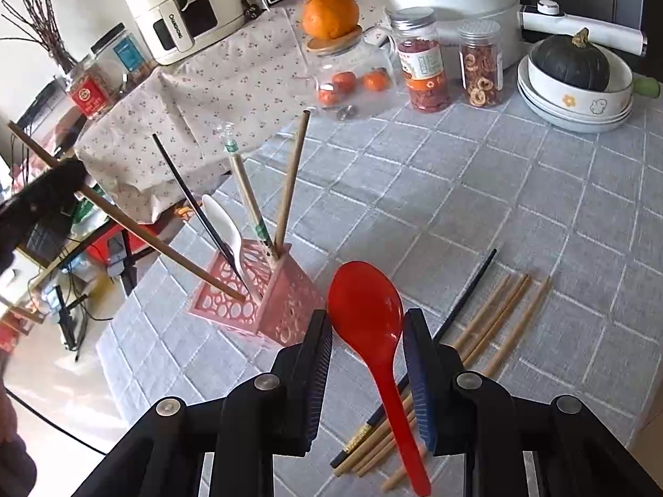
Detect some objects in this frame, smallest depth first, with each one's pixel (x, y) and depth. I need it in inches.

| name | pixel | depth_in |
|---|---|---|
| pink utensil holder | [290, 298] | 10.4 |
| white bowl | [616, 96] | 11.3 |
| dark green pumpkin | [575, 61] | 11.6 |
| white bowl | [576, 126] | 13.4 |
| glass jar | [415, 34] | 13.9 |
| glass jar | [481, 58] | 14.6 |
| white bowl | [525, 65] | 15.3 |

